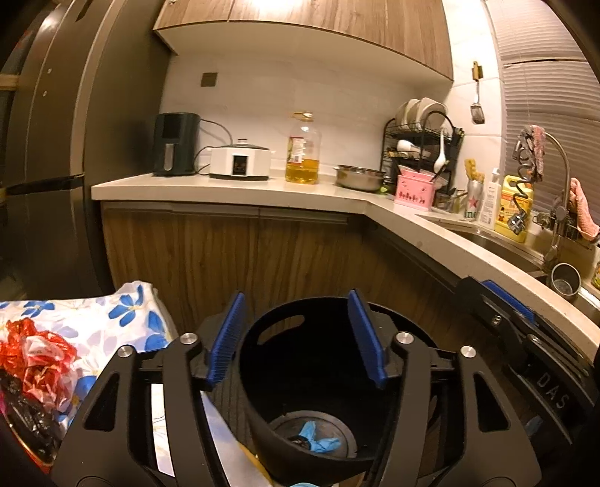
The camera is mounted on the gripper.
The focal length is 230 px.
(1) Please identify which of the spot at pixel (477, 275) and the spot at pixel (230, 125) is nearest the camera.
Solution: the spot at pixel (477, 275)
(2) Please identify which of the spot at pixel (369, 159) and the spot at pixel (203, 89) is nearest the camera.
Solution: the spot at pixel (203, 89)
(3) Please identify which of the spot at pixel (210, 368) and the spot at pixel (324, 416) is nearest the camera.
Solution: the spot at pixel (210, 368)
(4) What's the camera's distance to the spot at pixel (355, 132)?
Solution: 118.7 cm
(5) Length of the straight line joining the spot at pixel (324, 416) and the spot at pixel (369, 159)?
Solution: 127.4 cm
